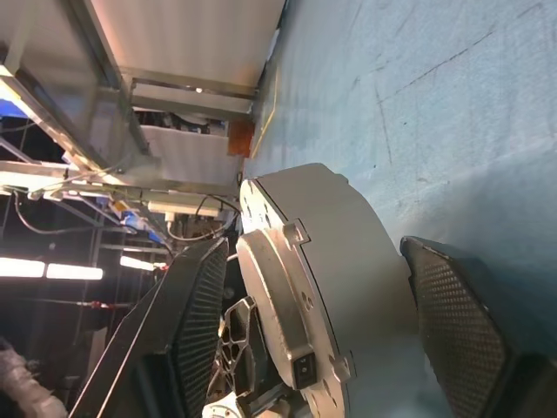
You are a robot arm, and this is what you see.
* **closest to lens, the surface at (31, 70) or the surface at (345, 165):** surface at (345, 165)
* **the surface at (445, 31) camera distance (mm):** 147
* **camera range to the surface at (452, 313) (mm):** 75
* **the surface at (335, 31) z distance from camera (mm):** 304
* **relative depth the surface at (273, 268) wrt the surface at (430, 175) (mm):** -43
